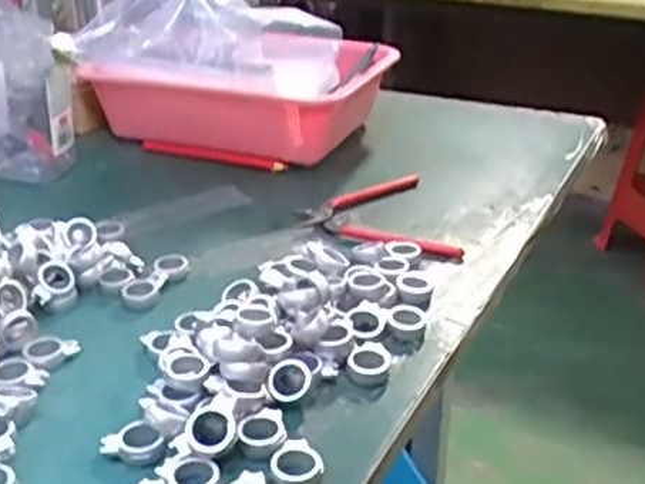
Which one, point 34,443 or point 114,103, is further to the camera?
point 114,103

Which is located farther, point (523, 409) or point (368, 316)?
point (523, 409)

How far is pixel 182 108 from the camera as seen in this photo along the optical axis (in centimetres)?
77.9

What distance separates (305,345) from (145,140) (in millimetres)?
414

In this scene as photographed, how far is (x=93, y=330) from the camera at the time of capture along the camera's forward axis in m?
0.527

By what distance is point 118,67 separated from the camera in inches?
30.56

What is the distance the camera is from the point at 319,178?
29.58 inches

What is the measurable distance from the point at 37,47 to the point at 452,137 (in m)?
0.433

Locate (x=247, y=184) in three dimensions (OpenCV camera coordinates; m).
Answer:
(-0.069, -0.053, 0.733)

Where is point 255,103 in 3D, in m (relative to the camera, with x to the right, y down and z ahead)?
(-0.061, -0.127, 0.735)

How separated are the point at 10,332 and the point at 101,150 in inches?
13.51

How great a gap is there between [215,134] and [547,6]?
0.825 meters

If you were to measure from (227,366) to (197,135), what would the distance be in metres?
0.391

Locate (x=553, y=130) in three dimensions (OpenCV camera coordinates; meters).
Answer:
(0.236, -0.114, 0.836)

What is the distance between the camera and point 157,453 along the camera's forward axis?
411 mm

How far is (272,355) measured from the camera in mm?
469

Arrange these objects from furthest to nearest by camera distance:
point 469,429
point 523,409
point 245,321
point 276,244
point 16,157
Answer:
point 523,409
point 469,429
point 16,157
point 276,244
point 245,321

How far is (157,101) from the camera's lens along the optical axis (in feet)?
2.576

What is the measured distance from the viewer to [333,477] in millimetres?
405

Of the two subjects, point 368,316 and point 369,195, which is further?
point 369,195

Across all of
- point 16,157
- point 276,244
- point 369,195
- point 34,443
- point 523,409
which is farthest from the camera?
point 523,409

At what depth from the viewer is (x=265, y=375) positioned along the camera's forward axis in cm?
45.2

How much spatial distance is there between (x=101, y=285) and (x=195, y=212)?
130mm
